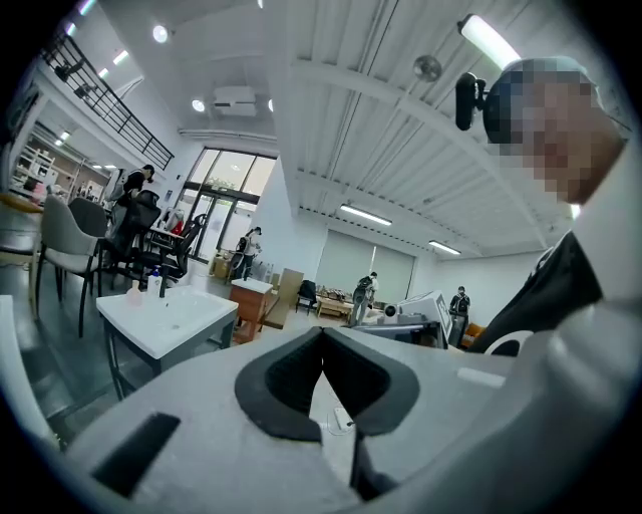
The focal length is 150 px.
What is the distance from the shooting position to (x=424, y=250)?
17.397 ft

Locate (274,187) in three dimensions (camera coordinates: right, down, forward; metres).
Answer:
(-1.568, -2.217, 4.711)

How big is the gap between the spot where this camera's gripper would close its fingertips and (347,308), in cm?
438.6

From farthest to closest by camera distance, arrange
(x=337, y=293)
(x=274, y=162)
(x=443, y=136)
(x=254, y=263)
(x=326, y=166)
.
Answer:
(x=274, y=162)
(x=337, y=293)
(x=254, y=263)
(x=326, y=166)
(x=443, y=136)

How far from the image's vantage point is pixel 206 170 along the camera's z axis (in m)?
4.662

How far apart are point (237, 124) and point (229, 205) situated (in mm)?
3087

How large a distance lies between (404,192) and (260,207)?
412.0 cm

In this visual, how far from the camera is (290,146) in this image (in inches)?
74.09

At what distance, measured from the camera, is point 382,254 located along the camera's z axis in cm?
516.4

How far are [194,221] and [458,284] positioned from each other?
6.982m

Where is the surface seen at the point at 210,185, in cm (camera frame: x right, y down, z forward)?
(-417.0, -256.4, 465.7)

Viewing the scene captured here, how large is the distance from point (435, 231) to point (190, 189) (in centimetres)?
823.6

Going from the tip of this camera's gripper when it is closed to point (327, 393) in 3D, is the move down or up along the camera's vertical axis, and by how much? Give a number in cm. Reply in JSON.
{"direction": "down", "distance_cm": 156.2}

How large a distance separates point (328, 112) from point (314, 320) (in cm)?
385.4

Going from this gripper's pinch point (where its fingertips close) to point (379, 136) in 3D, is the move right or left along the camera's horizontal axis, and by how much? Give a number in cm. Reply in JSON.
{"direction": "right", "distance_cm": 72.8}

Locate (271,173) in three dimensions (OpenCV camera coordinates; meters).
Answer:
(-1.723, -2.775, 4.738)

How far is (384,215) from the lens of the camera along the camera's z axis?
11.898 ft

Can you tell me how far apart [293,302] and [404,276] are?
4092 mm

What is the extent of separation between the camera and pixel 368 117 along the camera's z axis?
4.446ft

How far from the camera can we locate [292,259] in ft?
15.090

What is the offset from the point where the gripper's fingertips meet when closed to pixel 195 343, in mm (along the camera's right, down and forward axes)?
(-534, 325, 356)

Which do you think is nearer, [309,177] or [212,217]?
[309,177]

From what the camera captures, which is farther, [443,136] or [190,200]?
[190,200]

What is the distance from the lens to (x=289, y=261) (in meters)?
4.577

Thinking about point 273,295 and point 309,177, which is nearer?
point 309,177

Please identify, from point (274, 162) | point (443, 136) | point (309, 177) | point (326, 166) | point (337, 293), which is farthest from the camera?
point (274, 162)

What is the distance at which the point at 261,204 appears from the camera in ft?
15.125
